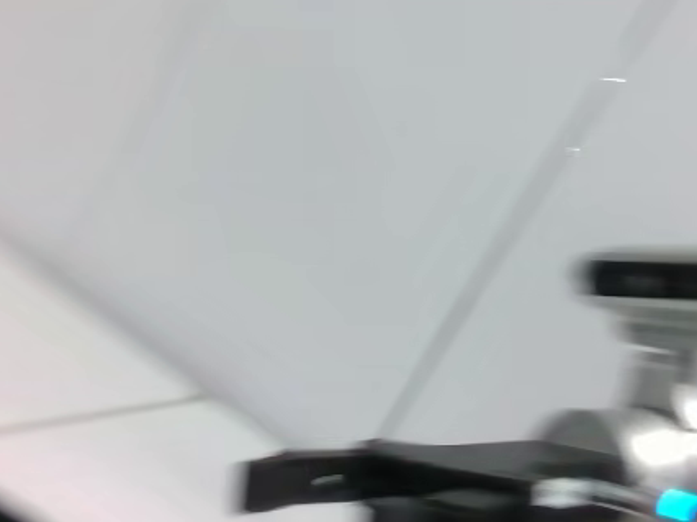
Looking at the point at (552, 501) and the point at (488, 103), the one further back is the point at (488, 103).
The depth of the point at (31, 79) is 97.4 cm.
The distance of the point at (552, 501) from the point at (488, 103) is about 45.7 cm.
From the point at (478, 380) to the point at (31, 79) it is 52.2 cm.
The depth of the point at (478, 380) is 85.0 cm.
